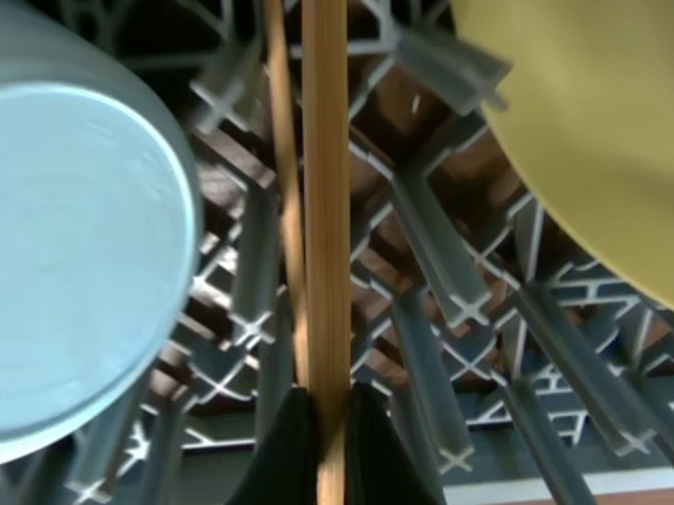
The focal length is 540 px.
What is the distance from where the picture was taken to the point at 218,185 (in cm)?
20.3

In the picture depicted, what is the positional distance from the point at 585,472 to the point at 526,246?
12.9cm

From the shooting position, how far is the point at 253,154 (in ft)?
0.649

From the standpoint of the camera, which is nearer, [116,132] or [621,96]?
[116,132]

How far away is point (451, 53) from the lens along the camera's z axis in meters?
0.124

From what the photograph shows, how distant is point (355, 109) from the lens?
182mm

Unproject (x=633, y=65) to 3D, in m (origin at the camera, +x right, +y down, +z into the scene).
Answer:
(0.079, -0.050, 0.143)

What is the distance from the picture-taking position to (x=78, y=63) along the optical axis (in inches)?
4.32

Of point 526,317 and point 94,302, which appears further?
point 526,317

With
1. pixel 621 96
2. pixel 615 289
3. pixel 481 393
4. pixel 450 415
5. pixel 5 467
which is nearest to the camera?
pixel 621 96

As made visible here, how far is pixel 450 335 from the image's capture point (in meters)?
0.235

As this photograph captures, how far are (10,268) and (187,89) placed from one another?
9.3cm

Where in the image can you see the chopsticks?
(324,188)

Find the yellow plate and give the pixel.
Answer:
(655, 122)

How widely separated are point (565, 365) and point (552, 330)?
16mm

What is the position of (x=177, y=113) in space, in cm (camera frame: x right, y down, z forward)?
(-5.5, -4.8, 18.2)

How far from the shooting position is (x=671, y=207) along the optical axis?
0.123 metres

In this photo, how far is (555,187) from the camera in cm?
13.7

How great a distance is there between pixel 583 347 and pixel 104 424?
0.165 meters
